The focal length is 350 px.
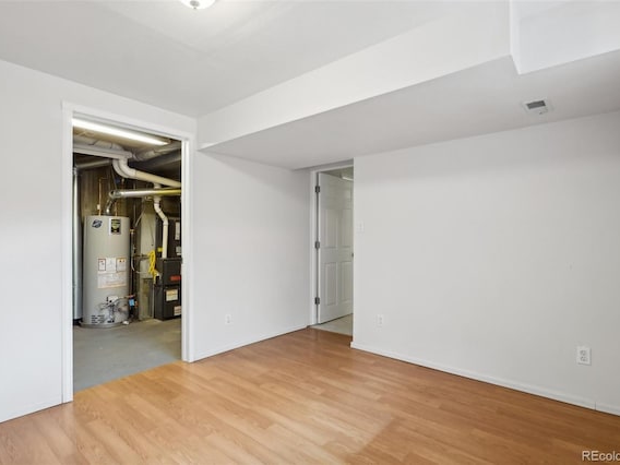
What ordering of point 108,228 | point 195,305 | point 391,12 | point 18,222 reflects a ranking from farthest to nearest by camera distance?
point 108,228 → point 195,305 → point 18,222 → point 391,12

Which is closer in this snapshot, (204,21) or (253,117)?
(204,21)

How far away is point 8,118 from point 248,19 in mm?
1738

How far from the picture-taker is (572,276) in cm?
257

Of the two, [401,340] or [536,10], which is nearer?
[536,10]

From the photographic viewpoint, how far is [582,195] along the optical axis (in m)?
2.54

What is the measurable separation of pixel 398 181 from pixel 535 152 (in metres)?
1.14

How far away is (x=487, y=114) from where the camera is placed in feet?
8.00

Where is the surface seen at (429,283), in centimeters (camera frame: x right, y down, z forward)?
(110, 47, 327)

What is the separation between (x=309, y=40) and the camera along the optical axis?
206 centimetres

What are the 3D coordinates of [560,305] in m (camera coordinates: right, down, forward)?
(1.83, 0.53, 2.61)

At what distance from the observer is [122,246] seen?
499cm

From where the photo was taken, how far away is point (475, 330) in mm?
2996

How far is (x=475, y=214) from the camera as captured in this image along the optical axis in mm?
3006

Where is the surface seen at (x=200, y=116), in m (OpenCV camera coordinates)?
(-1.05, -1.11, 3.34)

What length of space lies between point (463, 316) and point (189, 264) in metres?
2.52

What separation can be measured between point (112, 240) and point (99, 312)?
3.21 ft

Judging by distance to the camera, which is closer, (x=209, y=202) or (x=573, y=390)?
(x=573, y=390)

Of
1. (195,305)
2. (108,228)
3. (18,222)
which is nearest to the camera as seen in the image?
(18,222)

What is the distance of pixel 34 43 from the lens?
6.69 feet

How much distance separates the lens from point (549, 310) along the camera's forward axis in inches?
104

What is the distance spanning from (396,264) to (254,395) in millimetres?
1772

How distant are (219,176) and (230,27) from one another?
182cm
